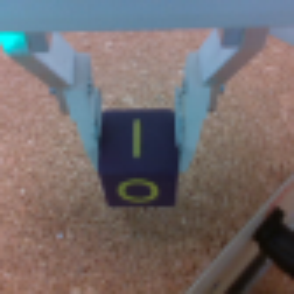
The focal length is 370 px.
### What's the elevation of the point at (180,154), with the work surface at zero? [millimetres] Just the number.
59

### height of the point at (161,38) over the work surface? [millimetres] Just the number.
0

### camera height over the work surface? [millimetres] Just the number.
216

